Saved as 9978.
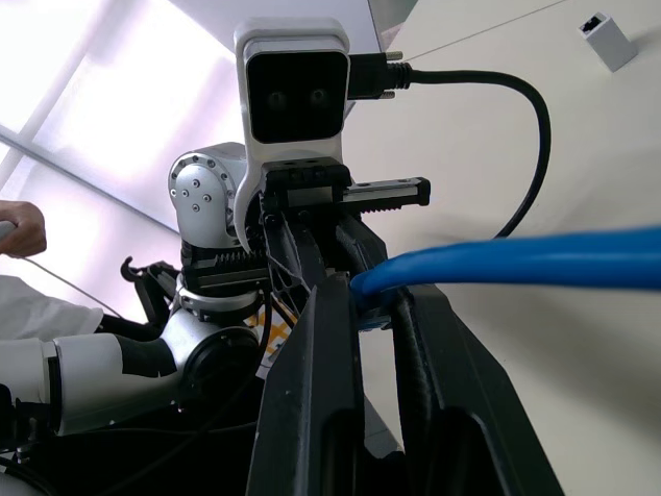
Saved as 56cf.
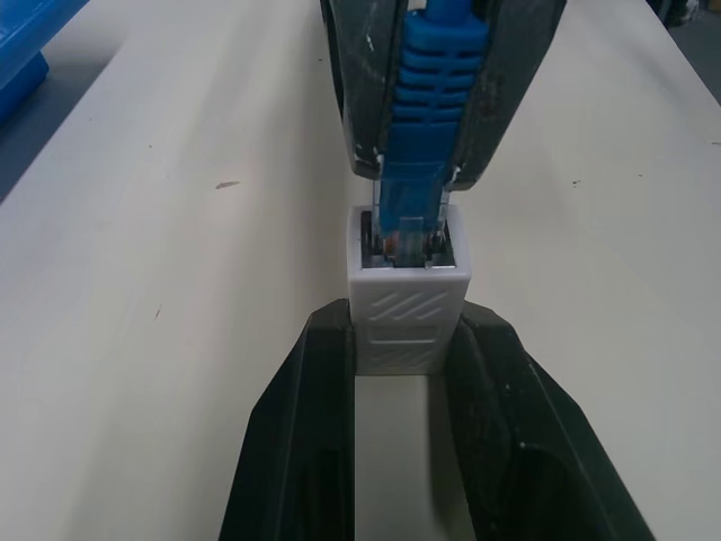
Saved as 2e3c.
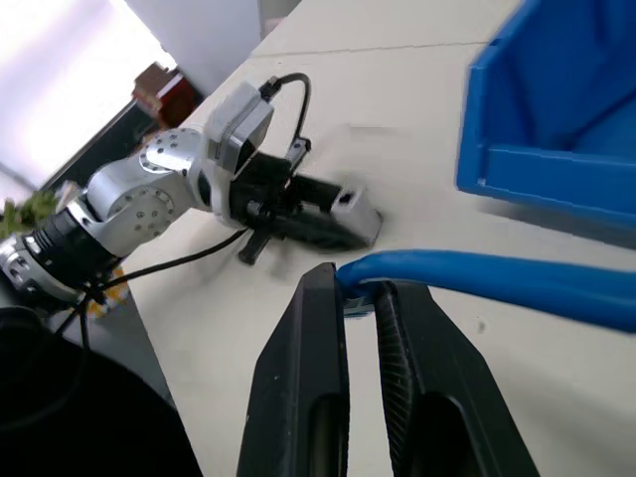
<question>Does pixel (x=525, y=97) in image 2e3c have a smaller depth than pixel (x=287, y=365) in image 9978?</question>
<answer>No.</answer>
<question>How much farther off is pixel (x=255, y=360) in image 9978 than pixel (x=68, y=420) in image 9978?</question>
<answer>2.5 inches.</answer>
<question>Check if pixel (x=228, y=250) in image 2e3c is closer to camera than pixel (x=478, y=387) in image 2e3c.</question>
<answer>No.</answer>
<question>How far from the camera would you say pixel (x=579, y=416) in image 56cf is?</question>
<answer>2.5 inches.</answer>
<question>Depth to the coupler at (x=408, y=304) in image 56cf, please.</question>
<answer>3.0 inches.</answer>
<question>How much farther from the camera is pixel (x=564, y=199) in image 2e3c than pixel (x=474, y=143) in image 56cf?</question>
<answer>4.1 inches.</answer>
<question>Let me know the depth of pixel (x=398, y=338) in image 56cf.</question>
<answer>3.3 inches.</answer>
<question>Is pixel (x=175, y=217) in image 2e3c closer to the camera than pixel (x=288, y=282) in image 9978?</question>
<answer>No.</answer>
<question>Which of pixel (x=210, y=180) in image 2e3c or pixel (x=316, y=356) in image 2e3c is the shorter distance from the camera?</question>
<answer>Pixel (x=316, y=356) in image 2e3c.</answer>
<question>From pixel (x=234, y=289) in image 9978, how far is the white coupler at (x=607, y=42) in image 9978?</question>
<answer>11.9 inches.</answer>
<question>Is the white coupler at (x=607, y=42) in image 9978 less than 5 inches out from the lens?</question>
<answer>No.</answer>
